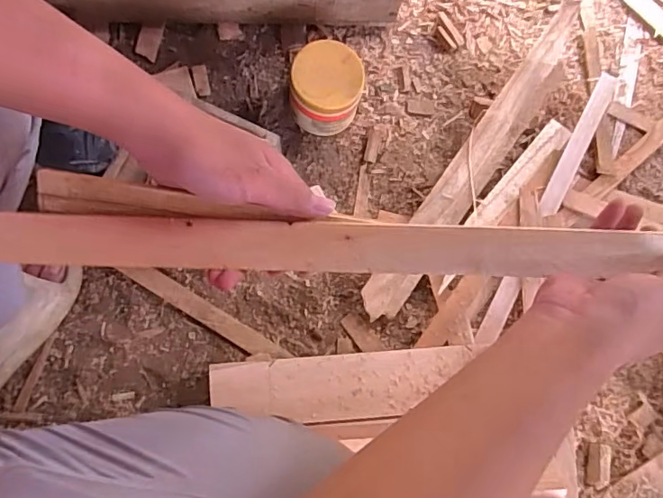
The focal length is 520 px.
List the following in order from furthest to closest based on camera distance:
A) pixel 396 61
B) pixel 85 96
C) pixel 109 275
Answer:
pixel 396 61, pixel 109 275, pixel 85 96

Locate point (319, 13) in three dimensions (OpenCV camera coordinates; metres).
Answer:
(-0.018, -0.353, 0.780)

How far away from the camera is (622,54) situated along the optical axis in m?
0.790

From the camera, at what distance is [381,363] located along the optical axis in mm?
660

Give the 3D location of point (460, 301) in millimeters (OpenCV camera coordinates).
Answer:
(178, 73, 707)

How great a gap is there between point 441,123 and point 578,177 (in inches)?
8.43

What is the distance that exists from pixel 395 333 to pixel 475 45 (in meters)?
0.466

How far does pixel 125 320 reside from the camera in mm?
723

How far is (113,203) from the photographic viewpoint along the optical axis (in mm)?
400

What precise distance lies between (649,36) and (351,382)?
702 millimetres

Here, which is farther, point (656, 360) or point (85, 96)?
point (656, 360)

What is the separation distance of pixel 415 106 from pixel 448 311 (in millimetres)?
318

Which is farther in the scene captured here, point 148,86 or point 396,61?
point 396,61

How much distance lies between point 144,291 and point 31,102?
1.392ft

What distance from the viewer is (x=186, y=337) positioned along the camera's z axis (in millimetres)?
716

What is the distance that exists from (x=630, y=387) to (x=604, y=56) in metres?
0.497

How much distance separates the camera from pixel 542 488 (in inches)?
21.69

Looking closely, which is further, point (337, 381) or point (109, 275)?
point (109, 275)

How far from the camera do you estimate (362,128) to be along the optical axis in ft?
2.575

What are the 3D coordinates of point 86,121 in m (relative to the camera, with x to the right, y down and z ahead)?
(-0.163, -0.085, 0.349)

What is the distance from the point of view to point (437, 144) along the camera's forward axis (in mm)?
776

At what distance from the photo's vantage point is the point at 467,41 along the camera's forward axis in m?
0.808

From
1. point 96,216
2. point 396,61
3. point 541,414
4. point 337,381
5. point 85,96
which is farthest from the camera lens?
point 396,61
